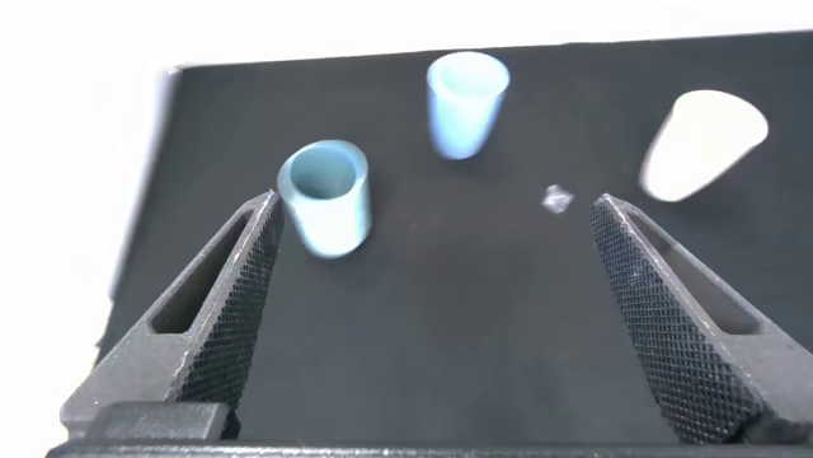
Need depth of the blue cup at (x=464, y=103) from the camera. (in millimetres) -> Around 412 mm
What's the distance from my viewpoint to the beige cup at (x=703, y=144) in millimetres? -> Around 393 mm
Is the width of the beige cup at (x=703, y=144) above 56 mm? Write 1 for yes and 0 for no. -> 1
